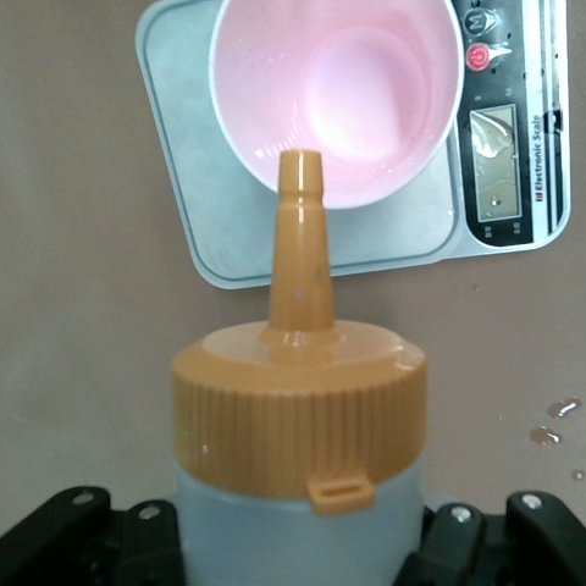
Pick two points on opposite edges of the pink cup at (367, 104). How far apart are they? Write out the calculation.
True size ≈ 7.4 cm
Edges: (214, 104), (457, 104)
Apparent size = 457 − 214 = 243 px
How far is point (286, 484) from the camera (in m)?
0.09
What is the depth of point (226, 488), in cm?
8.9
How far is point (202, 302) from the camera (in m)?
0.31
